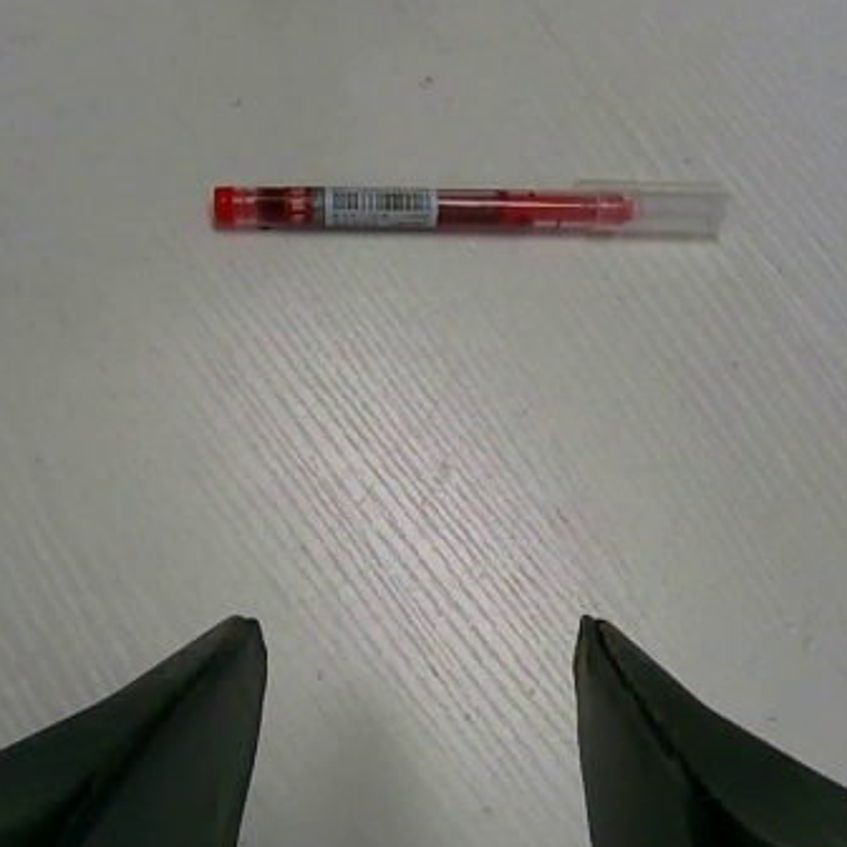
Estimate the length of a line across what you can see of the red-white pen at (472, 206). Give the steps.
True size ≈ 14.3 cm
Opposite edges: (212, 203), (724, 210)
Apparent size = sqrt((724 - 212)^2 + (210 - 203)^2) = 512 px
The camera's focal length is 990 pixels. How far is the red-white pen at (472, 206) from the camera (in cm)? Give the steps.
Depth = focal length * true size / apparent size = 990 * 14.3 / 512 = 27.7 cm
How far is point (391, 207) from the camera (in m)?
0.260
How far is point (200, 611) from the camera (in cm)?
24.1
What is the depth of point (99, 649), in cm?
23.6
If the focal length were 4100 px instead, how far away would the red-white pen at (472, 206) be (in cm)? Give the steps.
Depth = focal length * true size / apparent size = 4100 * 14.3 / 512 = 114.5 cm
